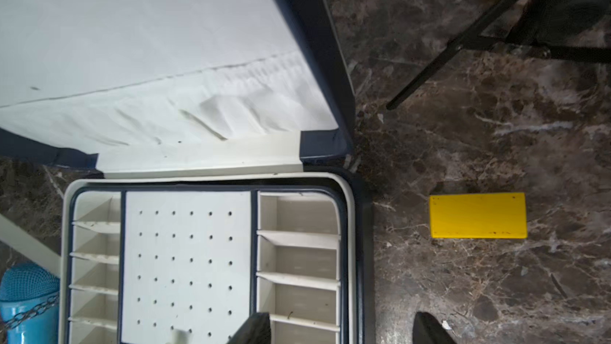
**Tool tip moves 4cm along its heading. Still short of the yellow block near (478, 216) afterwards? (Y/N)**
Y.

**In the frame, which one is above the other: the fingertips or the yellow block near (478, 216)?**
The yellow block near (478, 216) appears above the fingertips in the frame.

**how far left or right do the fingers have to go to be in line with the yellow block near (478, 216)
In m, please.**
Maybe 0.096m right.

